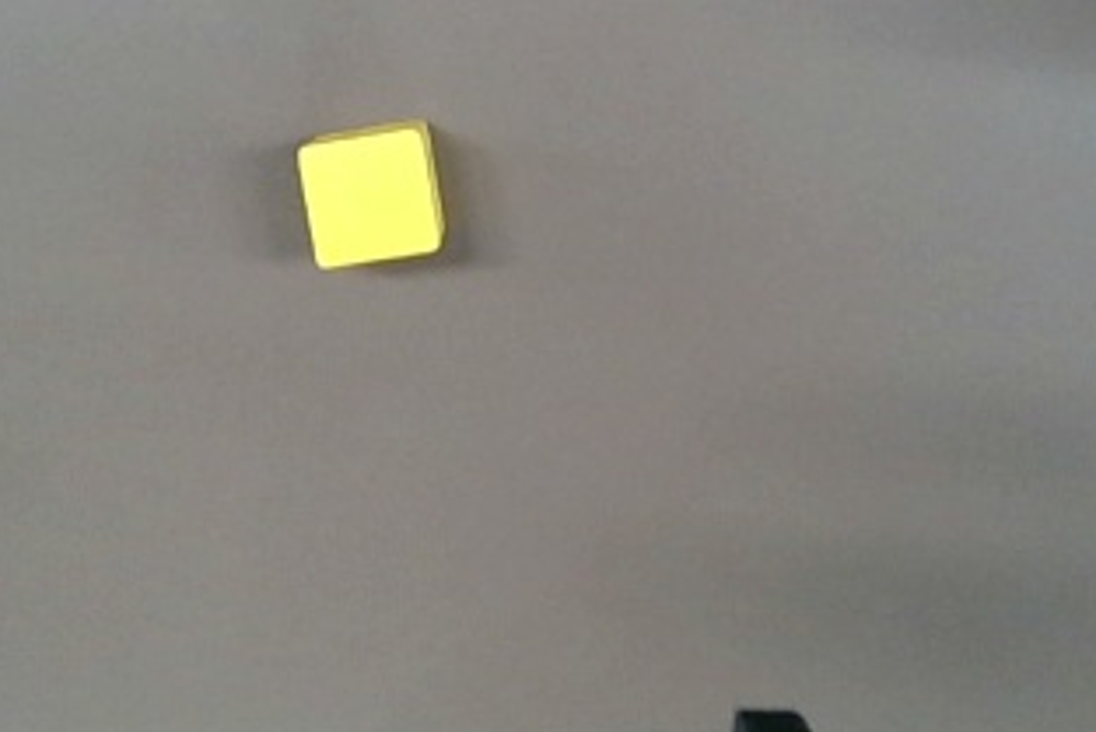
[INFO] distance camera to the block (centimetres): 53.4
